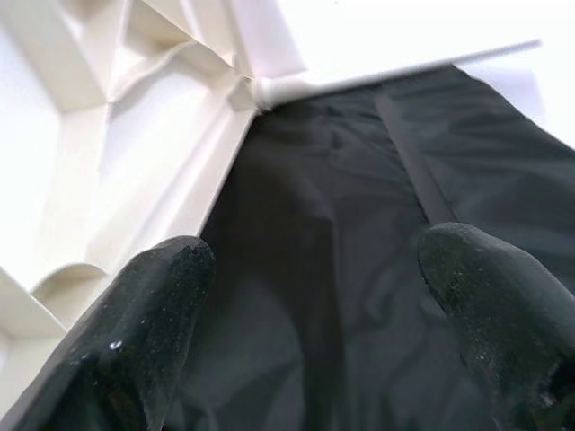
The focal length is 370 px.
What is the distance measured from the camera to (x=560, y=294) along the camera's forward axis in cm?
6.3

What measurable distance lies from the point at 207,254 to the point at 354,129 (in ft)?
1.138

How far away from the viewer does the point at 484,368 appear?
0.232 feet

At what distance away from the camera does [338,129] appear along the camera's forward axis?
1.382ft

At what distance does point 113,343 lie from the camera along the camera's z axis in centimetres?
5.8

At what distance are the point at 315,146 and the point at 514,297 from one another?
0.345m

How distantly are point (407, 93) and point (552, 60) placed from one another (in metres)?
0.182

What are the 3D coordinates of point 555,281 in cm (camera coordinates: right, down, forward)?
(5.0, 1.3, 6.7)

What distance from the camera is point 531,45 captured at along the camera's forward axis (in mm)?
441

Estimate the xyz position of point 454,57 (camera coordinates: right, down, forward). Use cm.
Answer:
(21.2, -19.5, 45.7)

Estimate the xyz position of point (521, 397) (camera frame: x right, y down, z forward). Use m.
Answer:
(0.041, 0.033, 0.063)

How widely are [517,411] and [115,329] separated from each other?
0.071m

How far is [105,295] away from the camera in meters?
0.068

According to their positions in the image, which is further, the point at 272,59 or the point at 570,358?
the point at 272,59

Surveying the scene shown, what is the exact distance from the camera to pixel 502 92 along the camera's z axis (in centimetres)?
47.2

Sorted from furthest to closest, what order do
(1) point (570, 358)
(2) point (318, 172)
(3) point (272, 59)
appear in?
(3) point (272, 59) → (2) point (318, 172) → (1) point (570, 358)

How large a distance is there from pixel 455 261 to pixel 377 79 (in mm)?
456

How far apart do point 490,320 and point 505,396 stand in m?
0.013

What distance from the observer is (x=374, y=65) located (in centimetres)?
47.7

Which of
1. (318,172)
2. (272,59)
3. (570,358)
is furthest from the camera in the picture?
(272,59)

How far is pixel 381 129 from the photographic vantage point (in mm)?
400

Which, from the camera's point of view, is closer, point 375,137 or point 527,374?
point 527,374

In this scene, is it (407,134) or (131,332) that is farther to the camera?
(407,134)
